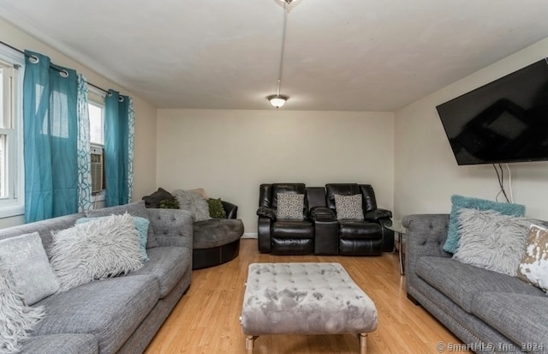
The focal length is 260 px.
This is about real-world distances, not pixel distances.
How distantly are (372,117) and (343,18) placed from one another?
327 centimetres

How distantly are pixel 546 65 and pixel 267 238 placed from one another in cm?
330

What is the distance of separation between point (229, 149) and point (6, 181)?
3093mm

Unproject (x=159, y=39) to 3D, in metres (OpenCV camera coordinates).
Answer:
(-0.96, -1.16, 2.20)

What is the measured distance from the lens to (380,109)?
465 centimetres

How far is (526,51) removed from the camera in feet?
7.72

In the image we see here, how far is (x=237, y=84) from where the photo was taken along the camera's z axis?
334 centimetres

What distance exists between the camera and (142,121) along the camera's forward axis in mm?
4191

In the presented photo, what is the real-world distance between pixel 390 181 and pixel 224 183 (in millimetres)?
3081

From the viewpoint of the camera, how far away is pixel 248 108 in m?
4.65

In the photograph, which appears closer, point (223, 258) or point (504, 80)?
point (504, 80)

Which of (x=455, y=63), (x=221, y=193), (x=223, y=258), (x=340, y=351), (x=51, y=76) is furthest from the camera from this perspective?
(x=221, y=193)

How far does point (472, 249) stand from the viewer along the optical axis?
210cm

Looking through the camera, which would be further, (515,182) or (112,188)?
(112,188)

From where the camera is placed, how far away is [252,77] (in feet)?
10.1

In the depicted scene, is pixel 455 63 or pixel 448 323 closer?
pixel 448 323

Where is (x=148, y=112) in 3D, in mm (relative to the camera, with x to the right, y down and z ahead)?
(-2112, -1081, 4398)

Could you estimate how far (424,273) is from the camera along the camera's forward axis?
222 cm

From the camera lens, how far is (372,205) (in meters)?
4.33

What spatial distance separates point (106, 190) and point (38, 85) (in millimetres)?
1334

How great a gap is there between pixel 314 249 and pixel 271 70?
2532 mm

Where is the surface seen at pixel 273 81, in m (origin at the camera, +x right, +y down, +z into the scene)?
(-0.01, -1.17, 3.20)

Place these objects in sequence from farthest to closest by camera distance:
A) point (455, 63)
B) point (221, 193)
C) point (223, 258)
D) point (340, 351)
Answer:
point (221, 193) > point (223, 258) > point (455, 63) > point (340, 351)
